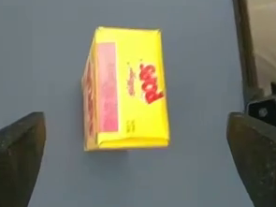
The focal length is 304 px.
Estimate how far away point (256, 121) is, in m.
0.10
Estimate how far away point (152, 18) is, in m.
0.33
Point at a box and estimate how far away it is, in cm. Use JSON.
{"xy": [125, 88], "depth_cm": 17.1}
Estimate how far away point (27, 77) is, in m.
0.29
